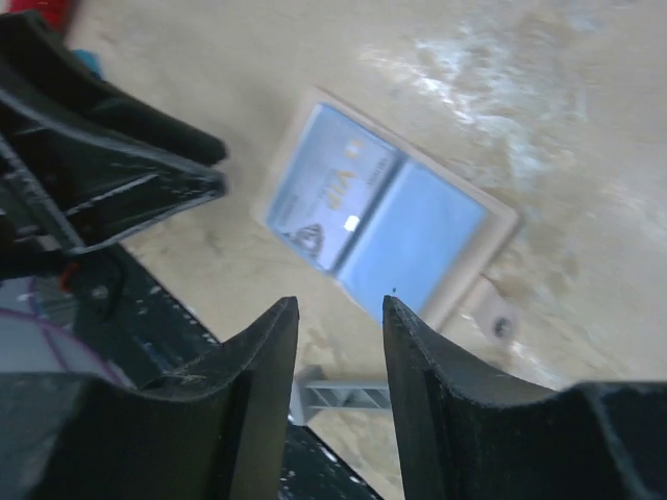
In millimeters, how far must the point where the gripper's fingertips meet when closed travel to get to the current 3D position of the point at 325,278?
139

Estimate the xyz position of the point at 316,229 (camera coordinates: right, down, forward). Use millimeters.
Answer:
(-17, -18, 270)

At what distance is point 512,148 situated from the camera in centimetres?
22.1

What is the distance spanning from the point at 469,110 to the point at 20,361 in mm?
587

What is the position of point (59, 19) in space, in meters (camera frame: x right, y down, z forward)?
(-0.259, -0.218, 0.372)

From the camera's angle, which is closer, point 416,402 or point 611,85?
point 416,402

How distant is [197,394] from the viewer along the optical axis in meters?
0.06

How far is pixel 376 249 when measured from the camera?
9.79 inches

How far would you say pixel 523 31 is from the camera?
21.1cm

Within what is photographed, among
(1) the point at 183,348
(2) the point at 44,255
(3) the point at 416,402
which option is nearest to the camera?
(3) the point at 416,402

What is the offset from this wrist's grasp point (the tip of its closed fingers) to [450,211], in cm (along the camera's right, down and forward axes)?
(6.0, -4.2, 7.2)

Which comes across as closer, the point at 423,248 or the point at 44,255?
the point at 423,248

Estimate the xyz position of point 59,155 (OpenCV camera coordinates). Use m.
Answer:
(-0.133, -0.048, 0.191)

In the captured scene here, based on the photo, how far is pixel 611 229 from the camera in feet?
0.67

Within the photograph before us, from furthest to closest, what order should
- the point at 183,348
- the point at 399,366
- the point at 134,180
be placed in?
1. the point at 183,348
2. the point at 134,180
3. the point at 399,366

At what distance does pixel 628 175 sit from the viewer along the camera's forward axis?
19.8cm

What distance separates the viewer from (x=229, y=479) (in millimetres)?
69

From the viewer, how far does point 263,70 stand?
11.40 inches

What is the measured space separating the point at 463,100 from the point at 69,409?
23.9cm

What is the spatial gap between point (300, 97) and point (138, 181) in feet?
0.41

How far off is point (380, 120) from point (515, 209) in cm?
9.7

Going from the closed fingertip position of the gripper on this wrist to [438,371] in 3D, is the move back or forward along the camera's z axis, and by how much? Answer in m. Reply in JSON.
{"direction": "back", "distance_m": 0.069}

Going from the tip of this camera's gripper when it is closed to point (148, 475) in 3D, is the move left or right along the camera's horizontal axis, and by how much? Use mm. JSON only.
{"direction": "left", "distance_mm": 20}

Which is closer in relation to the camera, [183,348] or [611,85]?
[611,85]

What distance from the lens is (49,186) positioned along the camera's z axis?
191mm

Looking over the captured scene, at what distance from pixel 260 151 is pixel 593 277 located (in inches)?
8.99

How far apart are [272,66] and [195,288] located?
19.0 centimetres
